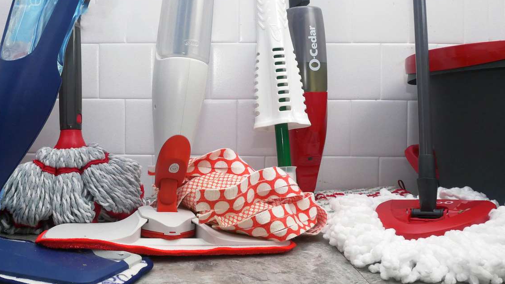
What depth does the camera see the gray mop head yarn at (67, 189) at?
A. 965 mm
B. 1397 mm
A. 965 mm
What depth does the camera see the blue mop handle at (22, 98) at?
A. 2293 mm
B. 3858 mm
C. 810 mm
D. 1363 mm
C. 810 mm
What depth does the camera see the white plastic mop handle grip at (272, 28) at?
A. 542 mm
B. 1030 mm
B. 1030 mm
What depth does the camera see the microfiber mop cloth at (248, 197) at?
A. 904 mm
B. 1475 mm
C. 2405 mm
A. 904 mm
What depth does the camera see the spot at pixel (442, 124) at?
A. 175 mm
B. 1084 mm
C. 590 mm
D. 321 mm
B. 1084 mm
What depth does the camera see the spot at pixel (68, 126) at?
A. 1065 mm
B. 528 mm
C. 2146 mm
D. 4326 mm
A. 1065 mm
